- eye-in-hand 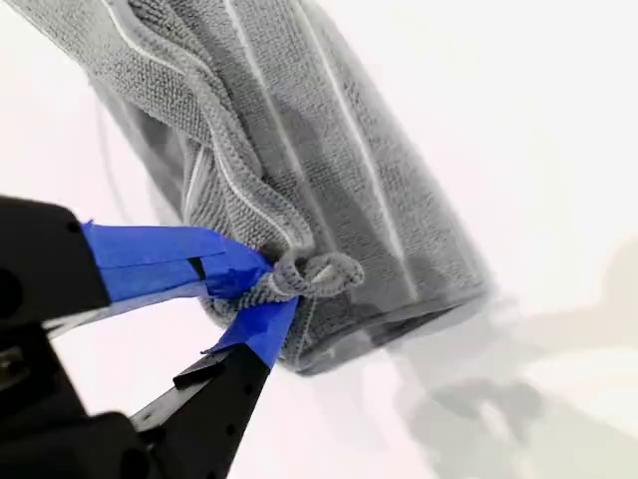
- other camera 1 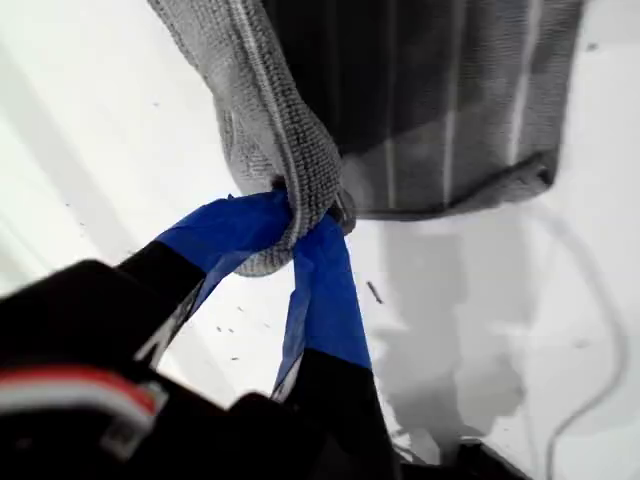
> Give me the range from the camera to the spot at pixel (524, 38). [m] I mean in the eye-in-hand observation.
0.164 m
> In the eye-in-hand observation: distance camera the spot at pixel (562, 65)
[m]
0.161 m
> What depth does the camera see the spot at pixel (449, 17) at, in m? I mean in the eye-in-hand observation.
0.175 m
